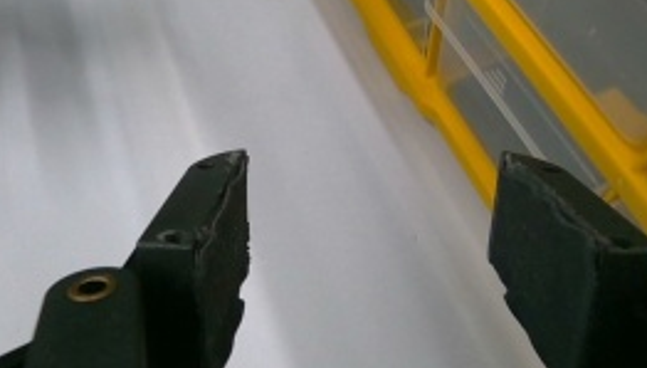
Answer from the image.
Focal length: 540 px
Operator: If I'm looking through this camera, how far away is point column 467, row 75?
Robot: Looks like 0.270 m.
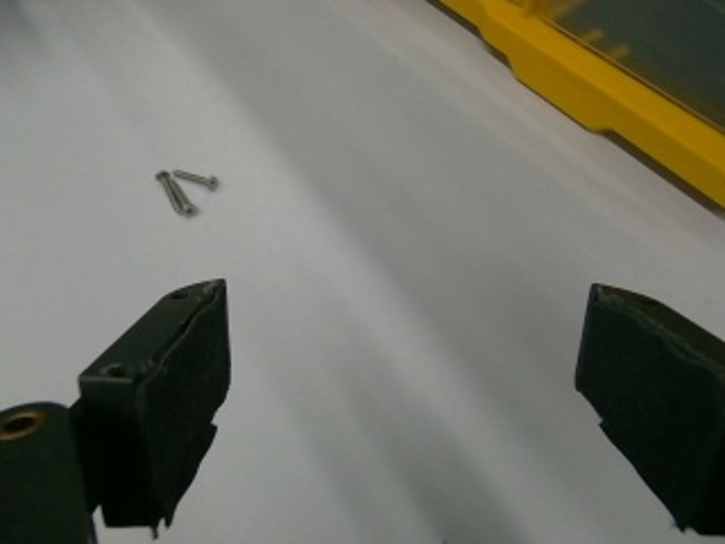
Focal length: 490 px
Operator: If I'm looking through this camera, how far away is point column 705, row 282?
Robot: Looks like 0.191 m.
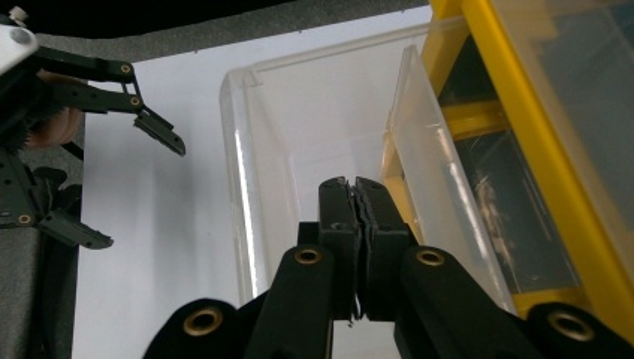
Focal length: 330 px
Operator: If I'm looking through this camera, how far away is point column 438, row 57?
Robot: Looks like 0.145 m.
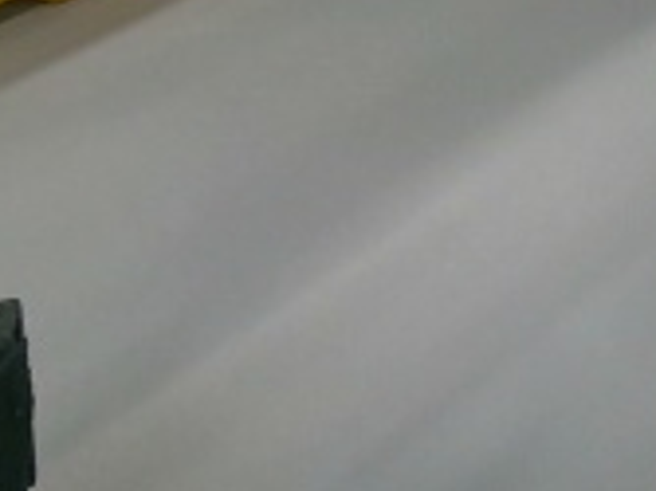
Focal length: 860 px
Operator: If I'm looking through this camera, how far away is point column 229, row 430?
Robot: Looks like 0.193 m.
